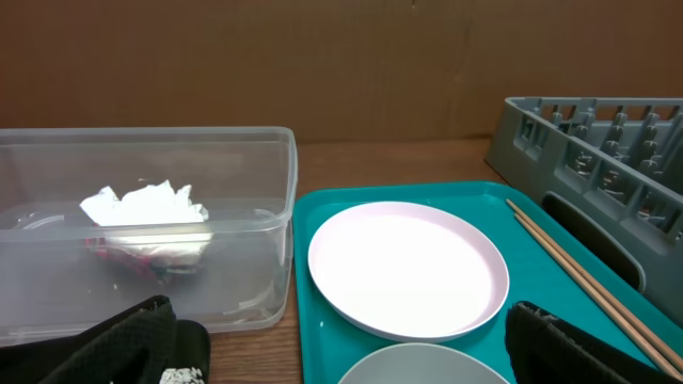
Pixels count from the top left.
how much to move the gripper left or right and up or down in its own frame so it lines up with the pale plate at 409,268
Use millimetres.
right: 66 mm / down: 146 mm
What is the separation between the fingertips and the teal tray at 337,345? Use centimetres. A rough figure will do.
20 cm
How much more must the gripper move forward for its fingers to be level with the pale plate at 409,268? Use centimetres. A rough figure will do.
20 cm
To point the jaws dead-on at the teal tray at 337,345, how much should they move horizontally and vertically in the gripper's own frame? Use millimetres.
left: 4 mm / down: 155 mm
